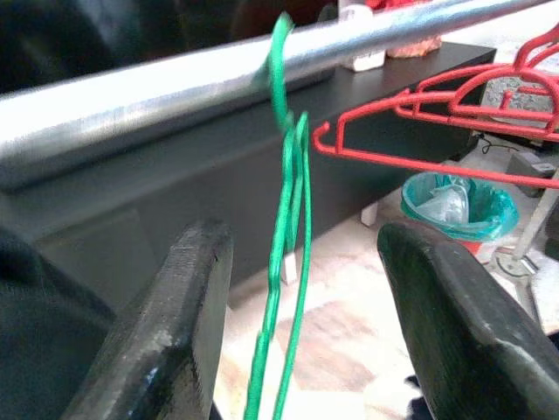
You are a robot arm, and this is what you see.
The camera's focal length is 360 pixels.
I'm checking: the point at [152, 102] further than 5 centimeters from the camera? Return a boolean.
true
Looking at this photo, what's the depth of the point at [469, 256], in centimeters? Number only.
7.3
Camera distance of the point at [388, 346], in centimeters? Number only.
89.7
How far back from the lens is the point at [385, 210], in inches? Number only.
50.1
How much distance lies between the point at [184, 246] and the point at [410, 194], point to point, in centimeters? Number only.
97.8
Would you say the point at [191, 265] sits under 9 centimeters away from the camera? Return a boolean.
true
